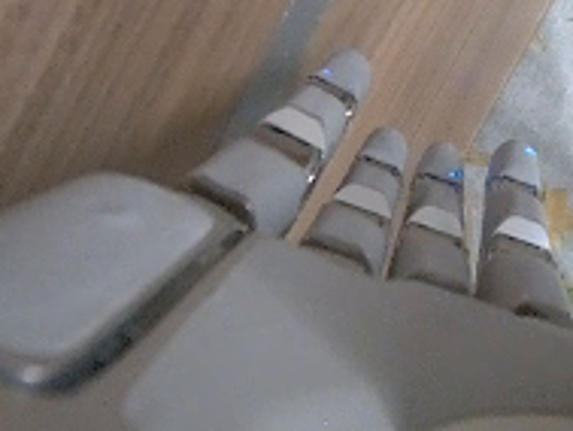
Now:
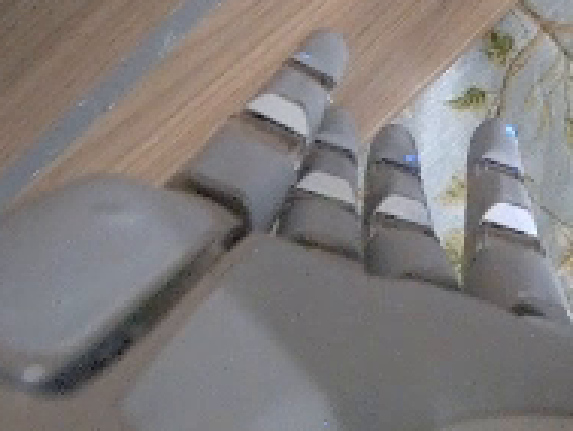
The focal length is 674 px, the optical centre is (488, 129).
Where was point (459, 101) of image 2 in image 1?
out of view
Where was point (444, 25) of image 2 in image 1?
out of view
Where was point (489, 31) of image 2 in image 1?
out of view
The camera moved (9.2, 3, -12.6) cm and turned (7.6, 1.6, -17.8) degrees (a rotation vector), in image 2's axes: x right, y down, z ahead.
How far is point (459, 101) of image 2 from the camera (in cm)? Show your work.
Match in image 1: out of view, so can't triangulate
Depth ≈ 57.1 cm
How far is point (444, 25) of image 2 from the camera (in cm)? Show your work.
Match in image 1: out of view, so can't triangulate
Depth ≈ 50.7 cm
